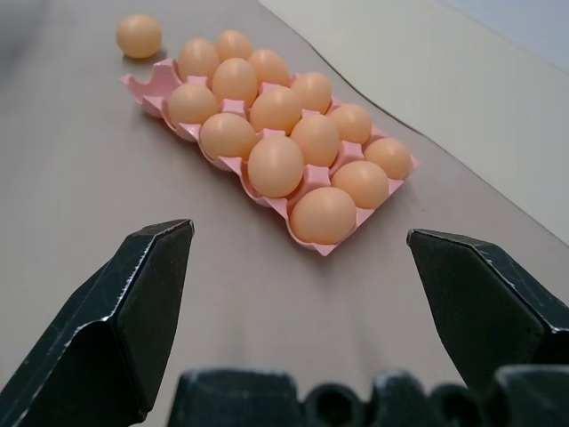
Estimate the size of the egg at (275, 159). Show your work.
Real size ≈ 4.3 cm
Opposite edges: (275, 136), (275, 197)
Apparent size = 197 - 136 = 61 px
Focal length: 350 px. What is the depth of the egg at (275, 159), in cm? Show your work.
Distance from the camera = focal length × real size / apparent size = 350 × 4.3 / 61 = 24.7 cm
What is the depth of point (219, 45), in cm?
33.8
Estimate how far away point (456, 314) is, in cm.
8.0
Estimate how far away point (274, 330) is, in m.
0.21
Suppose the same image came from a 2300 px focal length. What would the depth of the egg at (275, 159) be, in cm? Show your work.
Distance from the camera = focal length × real size / apparent size = 2300 × 4.3 / 61 = 162.1 cm
